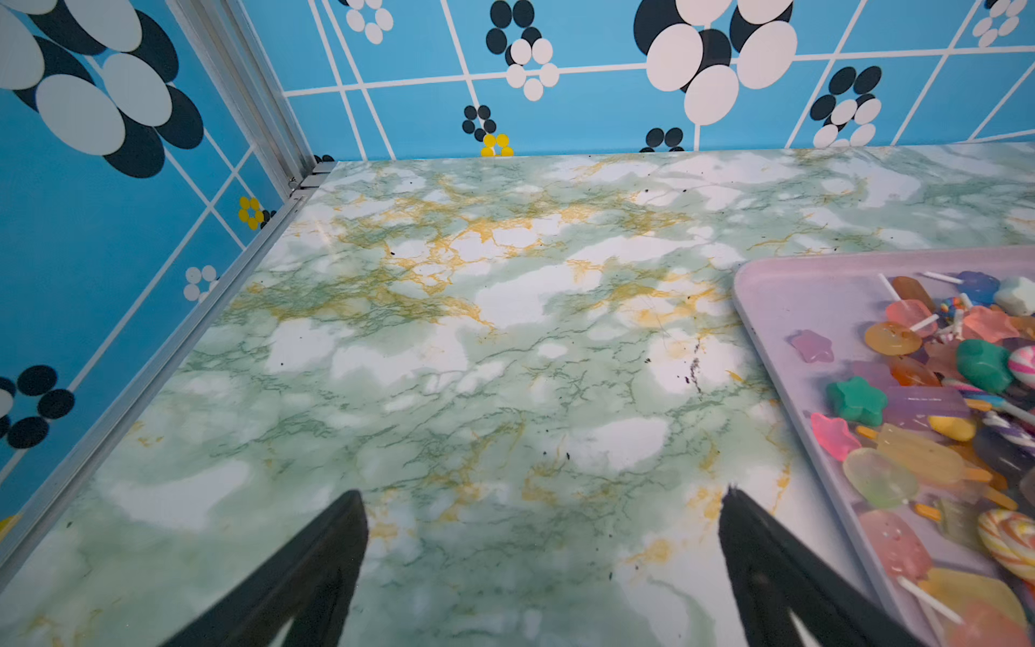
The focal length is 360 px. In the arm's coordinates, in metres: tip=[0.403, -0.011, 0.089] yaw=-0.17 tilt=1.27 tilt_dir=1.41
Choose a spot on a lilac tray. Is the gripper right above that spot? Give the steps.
Lilac tray: pixel (785, 290)
Where the gripper would land: (541, 578)
Gap right in the picture ≈ 0.169 m
Gap up in the picture ≈ 0.151 m
Picture right, in the arm's axes = (cos(yaw), sin(yaw)) = (cos(-0.17), sin(-0.17)) = (0.986, -0.169)
Picture up, in the arm's axes = (-sin(yaw), cos(yaw)) = (0.169, 0.986)
Move = gap right · picture right + gap up · picture up = 0.169 · (0.986, -0.169) + 0.151 · (0.169, 0.986) = (0.192, 0.120) m
Goal = tip + move = (0.403, -0.011) + (0.192, 0.120) = (0.595, 0.109) m
Length of the move = √(0.192² + 0.120²) = 0.226 m
Lined up (within 0.02 m)? 0.226 ≥ 0.02, so no
